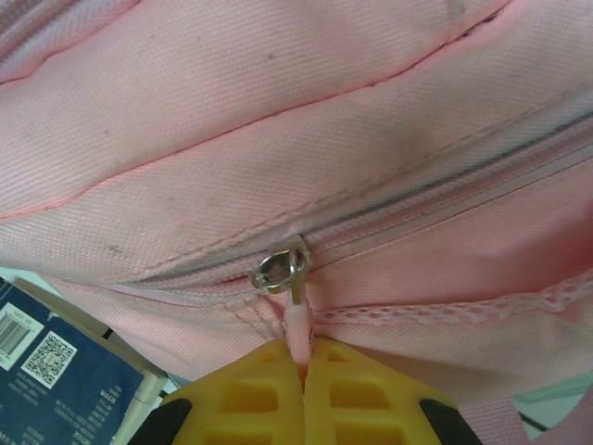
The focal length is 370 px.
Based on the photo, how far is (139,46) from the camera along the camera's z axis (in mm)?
66

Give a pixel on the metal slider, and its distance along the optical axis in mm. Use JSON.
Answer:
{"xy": [279, 269], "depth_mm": 77}

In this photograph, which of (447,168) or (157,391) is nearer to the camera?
(447,168)

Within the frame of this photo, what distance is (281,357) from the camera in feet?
0.263

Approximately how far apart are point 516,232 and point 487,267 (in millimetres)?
10

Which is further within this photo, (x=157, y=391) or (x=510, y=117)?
(x=157, y=391)

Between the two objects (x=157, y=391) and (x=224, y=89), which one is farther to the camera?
(x=157, y=391)

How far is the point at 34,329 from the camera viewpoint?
228mm

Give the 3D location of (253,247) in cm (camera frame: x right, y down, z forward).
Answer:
(-0.9, 0.5, 7.7)

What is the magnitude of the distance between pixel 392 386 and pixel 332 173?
0.041 meters

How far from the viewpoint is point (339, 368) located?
7.4 cm

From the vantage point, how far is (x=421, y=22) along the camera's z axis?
2.50 inches

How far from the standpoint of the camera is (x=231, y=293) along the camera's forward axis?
82 mm

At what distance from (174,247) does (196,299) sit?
0.59 inches

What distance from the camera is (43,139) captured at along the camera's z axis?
72 millimetres

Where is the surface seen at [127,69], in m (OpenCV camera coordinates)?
(-0.031, -0.029, 0.067)

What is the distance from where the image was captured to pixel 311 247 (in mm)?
79
